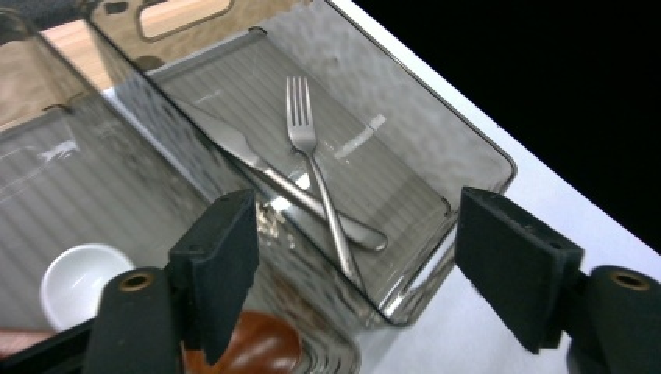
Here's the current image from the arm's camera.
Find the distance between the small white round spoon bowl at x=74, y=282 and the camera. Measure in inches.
7.0 in
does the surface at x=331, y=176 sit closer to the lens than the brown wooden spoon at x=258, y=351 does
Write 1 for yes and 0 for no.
0
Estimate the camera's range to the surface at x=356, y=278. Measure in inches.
9.5 in
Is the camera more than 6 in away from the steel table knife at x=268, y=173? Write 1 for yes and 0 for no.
1
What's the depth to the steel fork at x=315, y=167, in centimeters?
27.6 cm
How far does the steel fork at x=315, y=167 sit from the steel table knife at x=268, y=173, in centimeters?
3.9 cm
